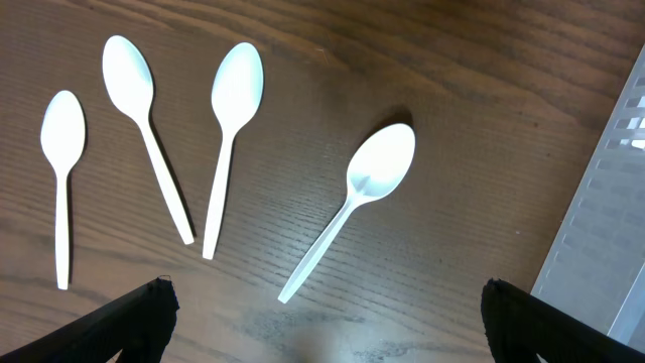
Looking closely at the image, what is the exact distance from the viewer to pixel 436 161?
0.236 meters

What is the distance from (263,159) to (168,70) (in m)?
0.099

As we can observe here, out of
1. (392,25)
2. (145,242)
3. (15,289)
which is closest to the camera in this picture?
(392,25)

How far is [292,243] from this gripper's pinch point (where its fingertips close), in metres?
0.165

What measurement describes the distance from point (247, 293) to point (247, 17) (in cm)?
21.3

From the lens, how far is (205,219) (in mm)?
262

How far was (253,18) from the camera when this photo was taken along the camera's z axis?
234 millimetres

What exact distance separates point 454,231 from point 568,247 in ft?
0.269

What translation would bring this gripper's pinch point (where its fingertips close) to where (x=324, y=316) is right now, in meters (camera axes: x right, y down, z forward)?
(0.000, 0.075, 0.169)

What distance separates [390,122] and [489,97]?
6.9 cm

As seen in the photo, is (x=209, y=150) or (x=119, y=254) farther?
(x=119, y=254)

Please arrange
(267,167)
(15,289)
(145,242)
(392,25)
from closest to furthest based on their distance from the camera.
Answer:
(392,25), (267,167), (145,242), (15,289)

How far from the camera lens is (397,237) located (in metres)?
0.248

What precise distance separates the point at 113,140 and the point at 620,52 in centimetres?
37.0

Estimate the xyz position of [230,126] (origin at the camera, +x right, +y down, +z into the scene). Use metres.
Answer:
(-0.071, -0.042, 0.245)

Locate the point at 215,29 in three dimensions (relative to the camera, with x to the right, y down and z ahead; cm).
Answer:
(-8.1, -11.1, 23.7)

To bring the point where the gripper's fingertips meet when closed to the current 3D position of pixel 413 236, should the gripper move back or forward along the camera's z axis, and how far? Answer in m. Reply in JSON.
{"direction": "forward", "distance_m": 0.151}

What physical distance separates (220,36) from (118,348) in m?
0.221

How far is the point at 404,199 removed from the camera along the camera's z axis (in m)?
0.243

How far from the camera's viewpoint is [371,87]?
23.3 cm

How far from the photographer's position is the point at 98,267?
28.0cm

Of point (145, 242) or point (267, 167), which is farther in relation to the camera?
point (145, 242)

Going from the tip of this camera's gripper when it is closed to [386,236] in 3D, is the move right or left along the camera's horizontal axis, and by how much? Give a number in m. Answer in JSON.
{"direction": "right", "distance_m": 0.047}

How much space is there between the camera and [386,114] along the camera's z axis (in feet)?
0.769

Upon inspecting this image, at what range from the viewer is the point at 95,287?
28.4 centimetres

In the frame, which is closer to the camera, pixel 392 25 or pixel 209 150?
pixel 392 25

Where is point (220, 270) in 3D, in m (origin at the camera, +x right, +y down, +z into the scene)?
(-0.086, 0.072, 0.268)
